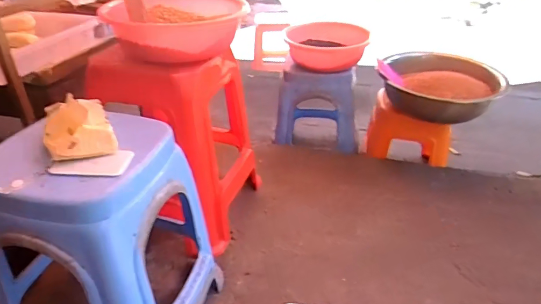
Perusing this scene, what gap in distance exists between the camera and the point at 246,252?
3.438ft

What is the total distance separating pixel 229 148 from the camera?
1.352 m

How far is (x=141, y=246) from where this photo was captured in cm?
63.7

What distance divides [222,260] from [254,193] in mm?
310

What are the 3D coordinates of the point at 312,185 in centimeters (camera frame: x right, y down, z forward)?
(13.3, 10.4, 127.4)

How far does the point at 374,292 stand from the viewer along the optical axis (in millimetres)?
969

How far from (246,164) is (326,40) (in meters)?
0.712

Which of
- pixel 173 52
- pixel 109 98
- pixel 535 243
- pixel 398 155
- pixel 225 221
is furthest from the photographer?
pixel 398 155

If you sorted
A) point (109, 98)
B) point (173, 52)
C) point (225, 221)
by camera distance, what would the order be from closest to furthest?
1. point (173, 52)
2. point (109, 98)
3. point (225, 221)

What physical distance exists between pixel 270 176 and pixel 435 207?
1.791 ft

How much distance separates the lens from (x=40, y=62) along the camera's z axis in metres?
0.927

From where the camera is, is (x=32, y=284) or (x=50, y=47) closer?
(x=32, y=284)

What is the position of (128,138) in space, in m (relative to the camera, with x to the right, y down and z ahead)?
(-0.240, -0.023, 0.683)

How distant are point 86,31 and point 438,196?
3.767 ft

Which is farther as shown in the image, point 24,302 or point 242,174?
point 242,174

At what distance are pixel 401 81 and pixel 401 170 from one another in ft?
1.139

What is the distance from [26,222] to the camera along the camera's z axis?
0.571 meters

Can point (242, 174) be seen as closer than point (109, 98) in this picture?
No

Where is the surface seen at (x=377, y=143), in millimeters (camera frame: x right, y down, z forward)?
(411, -32, 1549)

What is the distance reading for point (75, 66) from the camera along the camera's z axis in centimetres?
97.8

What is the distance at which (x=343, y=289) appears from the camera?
96.0 cm

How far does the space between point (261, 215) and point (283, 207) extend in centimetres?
7.1

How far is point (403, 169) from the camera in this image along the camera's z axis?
1.434m
